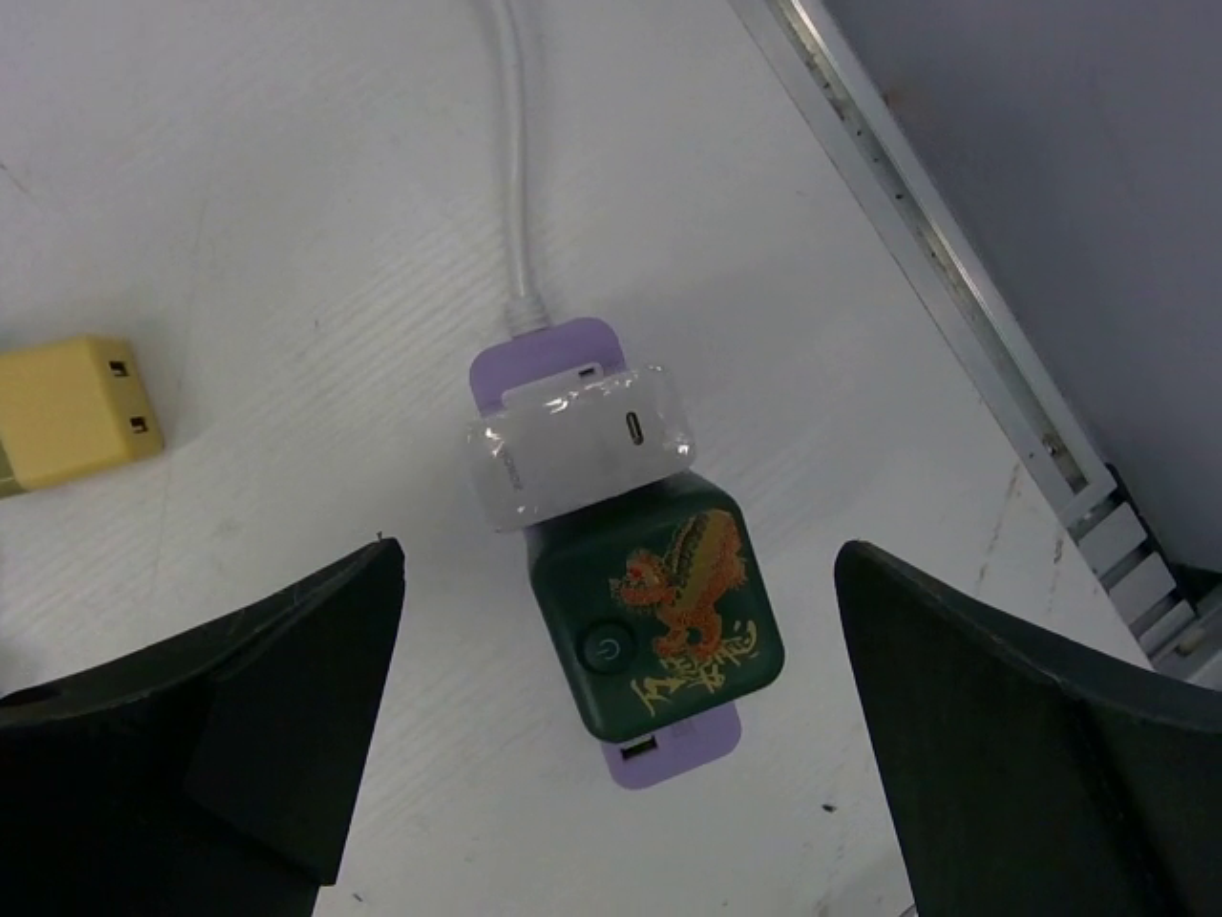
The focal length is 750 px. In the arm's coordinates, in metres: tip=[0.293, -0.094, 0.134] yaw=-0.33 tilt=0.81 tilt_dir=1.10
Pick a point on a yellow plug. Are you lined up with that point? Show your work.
Yellow plug: at (79, 419)
Going straight down, the gripper lands at: (598, 532)
Gap right in the image ~ -0.147 m
Gap up in the image ~ 0.027 m
Image right, in the arm's axes = (cos(yaw), sin(yaw)) = (cos(-0.33), sin(-0.33)) = (0.946, -0.324)
Image up, in the arm's axes = (-sin(yaw), cos(yaw)) = (0.324, 0.946)
Move = gap right * image right + gap up * image up = -0.147 * (0.946, -0.324) + 0.027 * (0.324, 0.946) = (-0.130, 0.073) m
Goal = tip + move = (0.293, -0.094) + (-0.130, 0.073) = (0.163, -0.021) m
Length of the move = sqrt((-0.130)**2 + 0.073**2) = 0.149 m
Lined up (within 0.02 m)? 0.149 >= 0.02, so no
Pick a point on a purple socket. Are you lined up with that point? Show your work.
Purple socket: at (707, 736)
Going straight down, the gripper lands at: (598, 532)
Gap right in the image ~ 0.045 m
Gap up in the image ~ -0.082 m
Image right, in the arm's axes = (cos(yaw), sin(yaw)) = (cos(-0.33), sin(-0.33)) = (0.946, -0.324)
Image up, in the arm's axes = (-sin(yaw), cos(yaw)) = (0.324, 0.946)
Move = gap right * image right + gap up * image up = 0.045 * (0.946, -0.324) + (-0.082) * (0.324, 0.946) = (0.016, -0.092) m
Goal = tip + move = (0.293, -0.094) + (0.016, -0.092) = (0.309, -0.186) m
Length of the move = sqrt(0.016**2 + (-0.092)**2) = 0.093 m
Lined up (within 0.02 m)? 0.093 >= 0.02, so no
